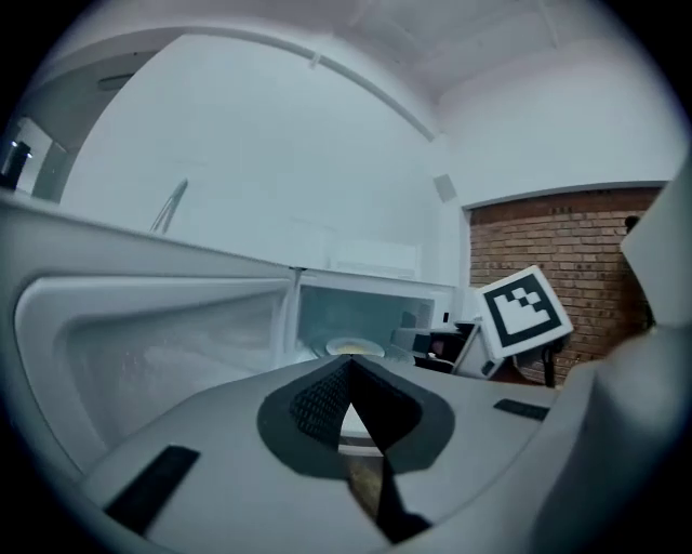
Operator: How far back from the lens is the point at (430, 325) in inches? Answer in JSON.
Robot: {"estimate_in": 12.4}
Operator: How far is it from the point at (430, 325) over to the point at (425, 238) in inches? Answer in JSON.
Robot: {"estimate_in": 38.3}
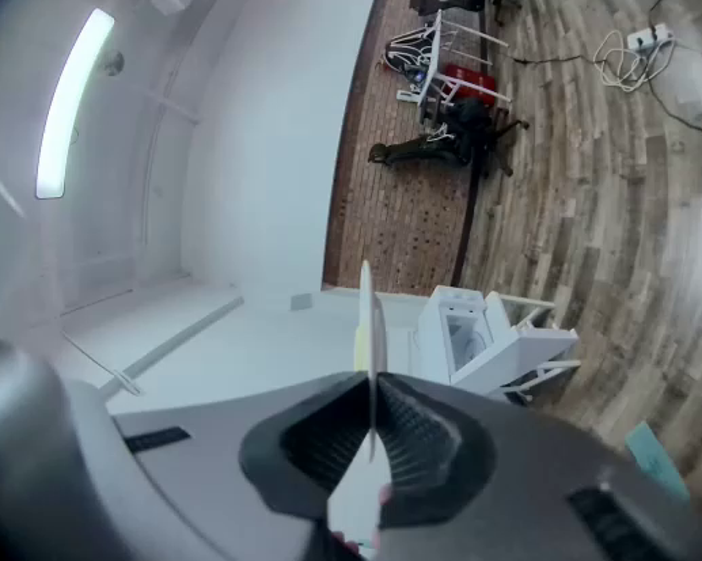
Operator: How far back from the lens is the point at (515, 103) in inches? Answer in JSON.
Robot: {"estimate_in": 39.9}
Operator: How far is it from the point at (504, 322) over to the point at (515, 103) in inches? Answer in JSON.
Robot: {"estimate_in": 71.3}
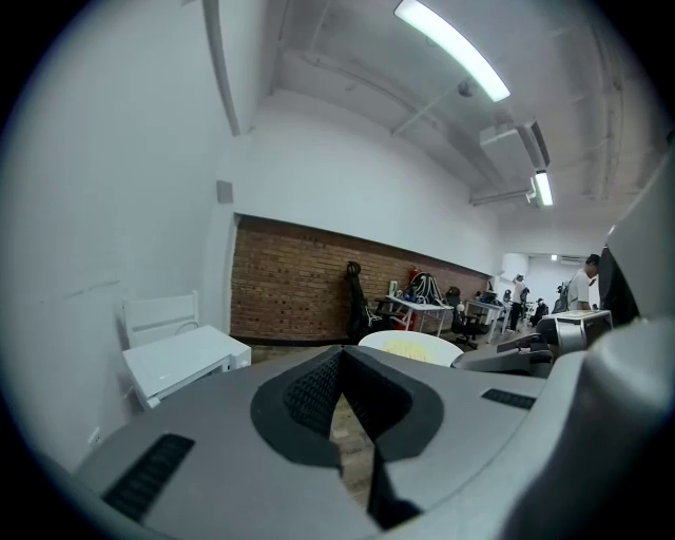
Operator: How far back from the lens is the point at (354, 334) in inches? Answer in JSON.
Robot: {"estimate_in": 60.4}
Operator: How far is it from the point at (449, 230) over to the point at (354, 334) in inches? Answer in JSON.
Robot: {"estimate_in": 93.7}
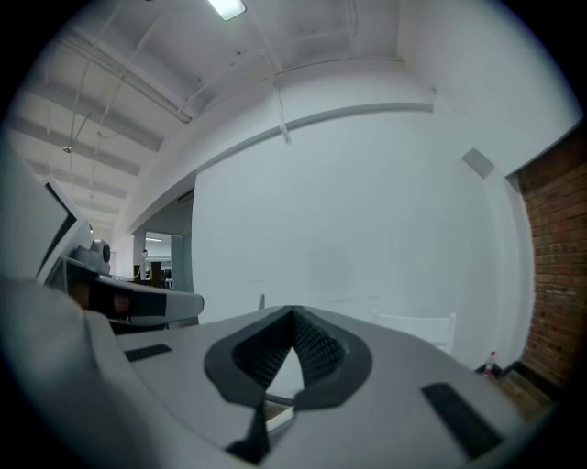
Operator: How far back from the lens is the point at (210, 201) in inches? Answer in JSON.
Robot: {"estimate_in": 42.7}
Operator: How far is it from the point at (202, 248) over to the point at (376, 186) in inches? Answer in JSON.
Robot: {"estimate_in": 53.1}
